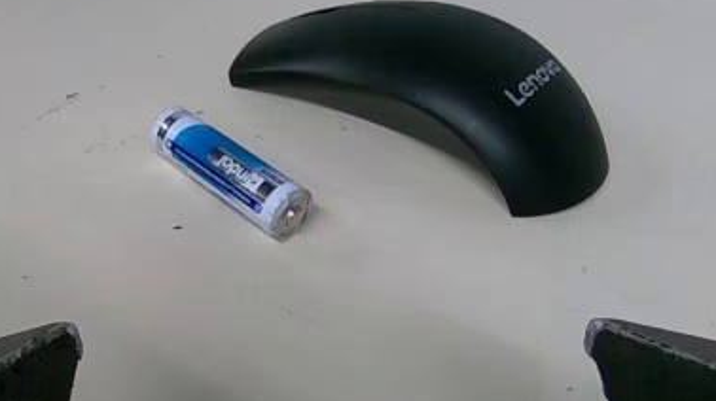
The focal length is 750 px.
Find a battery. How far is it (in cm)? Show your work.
Location: (218, 163)
Edge pixels: (215, 194), (245, 150)
Size in the image = √((245 − 215)² + (194 − 150)²) = 53 px
Actual size ≈ 1.4 cm
Depth = focal length × actual size / size in the image = 750 × 1.4 / 53 = 19.8 cm
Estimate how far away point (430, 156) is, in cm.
20.5
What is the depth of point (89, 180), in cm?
19.2
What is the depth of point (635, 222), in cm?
18.6
